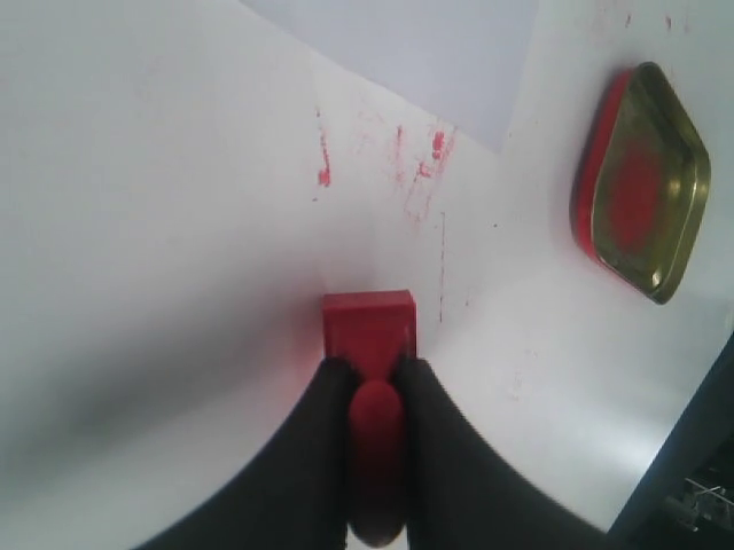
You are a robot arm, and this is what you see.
finger alignment to the paper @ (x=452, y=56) - 2 cm to the right, then 7 cm up
the paper distance along gripper axis - 7 cm
